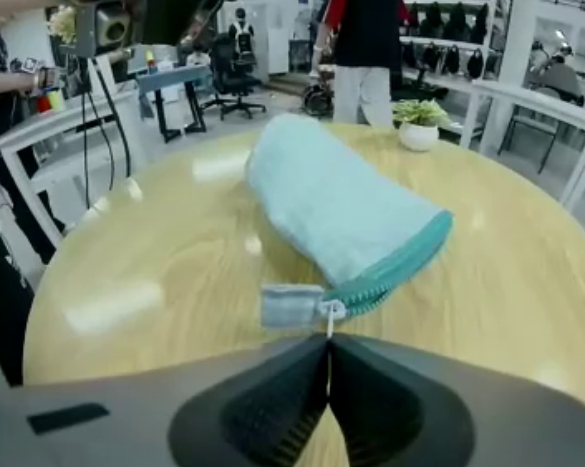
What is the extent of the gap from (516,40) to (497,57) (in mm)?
263

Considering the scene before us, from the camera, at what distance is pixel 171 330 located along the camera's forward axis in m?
0.151

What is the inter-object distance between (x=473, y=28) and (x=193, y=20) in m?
2.758

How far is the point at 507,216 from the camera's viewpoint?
0.223m

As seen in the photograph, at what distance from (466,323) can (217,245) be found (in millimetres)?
199

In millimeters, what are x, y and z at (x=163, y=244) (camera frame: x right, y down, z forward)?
(-113, 11, 211)

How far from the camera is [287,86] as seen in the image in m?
4.590

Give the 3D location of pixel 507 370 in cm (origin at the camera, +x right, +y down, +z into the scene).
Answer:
(13.5, 9.4, 11.7)

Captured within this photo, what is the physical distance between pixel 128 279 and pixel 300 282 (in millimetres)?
136

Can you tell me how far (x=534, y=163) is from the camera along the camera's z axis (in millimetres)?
1854

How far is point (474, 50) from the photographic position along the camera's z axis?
61.43 inches

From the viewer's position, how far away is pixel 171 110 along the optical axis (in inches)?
149.47

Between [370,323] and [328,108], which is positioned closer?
[370,323]

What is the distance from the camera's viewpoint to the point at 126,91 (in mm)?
787

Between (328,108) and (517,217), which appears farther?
(328,108)

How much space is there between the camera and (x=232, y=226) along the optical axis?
22.5cm

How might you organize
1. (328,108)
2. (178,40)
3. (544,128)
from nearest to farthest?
(178,40)
(544,128)
(328,108)

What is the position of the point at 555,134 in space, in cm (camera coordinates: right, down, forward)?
(251.0, -91.1, 150.1)

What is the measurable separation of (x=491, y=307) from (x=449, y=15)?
2.880 meters

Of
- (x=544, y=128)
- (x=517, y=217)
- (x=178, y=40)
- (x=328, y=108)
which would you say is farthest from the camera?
(x=328, y=108)

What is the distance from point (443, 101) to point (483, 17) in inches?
62.10

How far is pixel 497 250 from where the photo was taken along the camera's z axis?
19.0 centimetres

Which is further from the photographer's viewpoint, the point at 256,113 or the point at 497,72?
the point at 256,113
